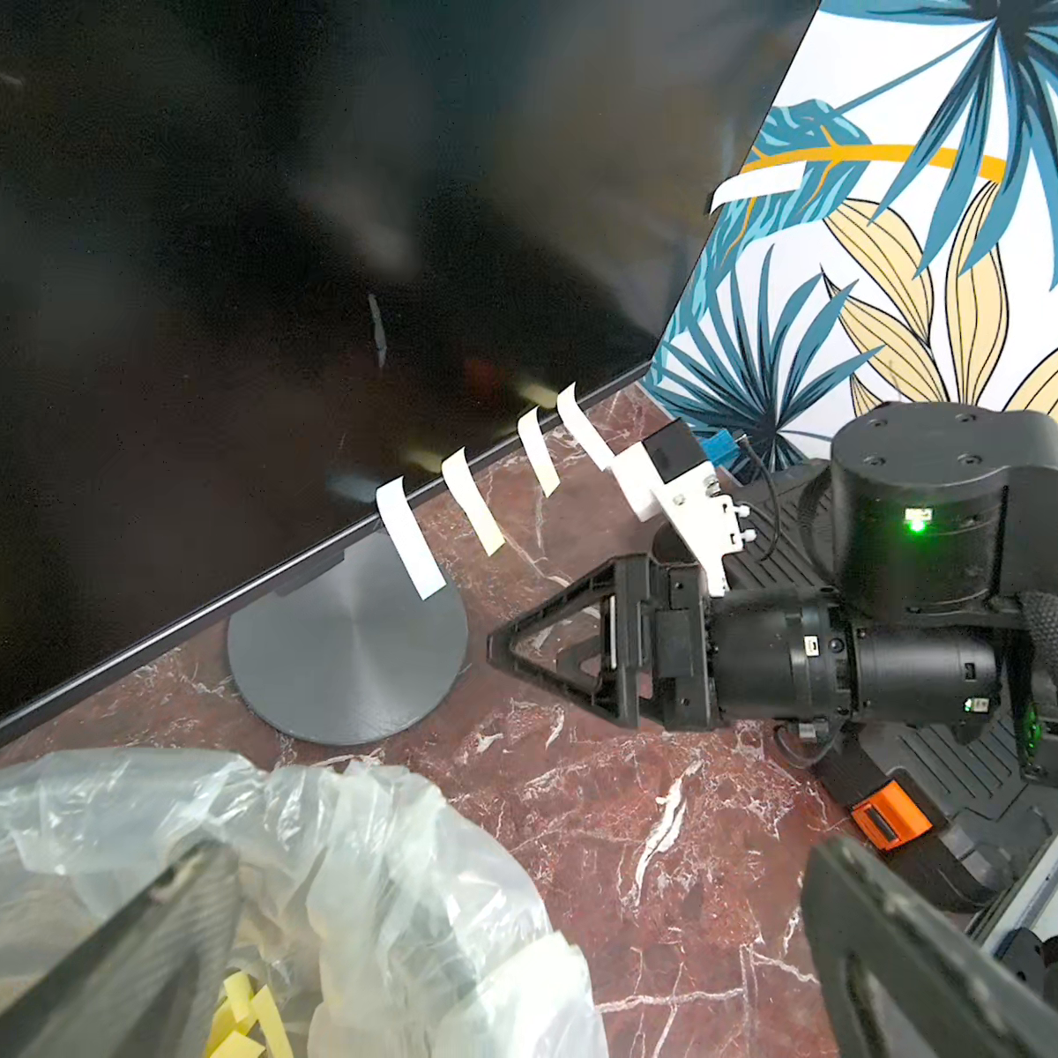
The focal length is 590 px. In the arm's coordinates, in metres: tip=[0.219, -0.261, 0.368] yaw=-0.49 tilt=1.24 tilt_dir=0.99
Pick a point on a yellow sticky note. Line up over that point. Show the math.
Yellow sticky note: pixel (265, 1008)
Where the gripper would land: (436, 974)
Error right in the picture ≈ -0.060 m
Error up in the picture ≈ 0.015 m (measured parallel to the ground, though from here the point appears below the landing spot)
Picture right, in the arm's axes = (cos(yaw), sin(yaw)) = (cos(-0.49), sin(-0.49)) = (0.882, -0.471)
Picture up, in the arm's axes = (-sin(yaw), cos(yaw)) = (0.471, 0.882)
Move = error right × picture right + error up × picture up = -0.060 × (0.882, -0.471) + 0.015 × (0.471, 0.882) = (-0.046, 0.041) m
New position = tip + move = (0.219, -0.261) + (-0.046, 0.041) = (0.173, -0.220) m
Length of the move = √((-0.046)² + 0.041²) = 0.062 m
Already lined up (within 0.02 m)? 0.062 ≥ 0.02, so no
